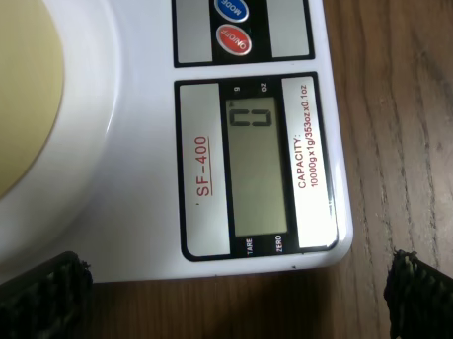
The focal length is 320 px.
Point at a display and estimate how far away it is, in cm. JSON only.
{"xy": [251, 112], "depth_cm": 12.5}
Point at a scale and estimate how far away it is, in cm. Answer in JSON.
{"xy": [183, 184], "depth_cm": 11.9}
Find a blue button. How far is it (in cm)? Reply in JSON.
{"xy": [231, 7], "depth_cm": 13.4}
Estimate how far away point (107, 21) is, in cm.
12.7
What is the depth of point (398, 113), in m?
0.14
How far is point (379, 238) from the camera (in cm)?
12.8
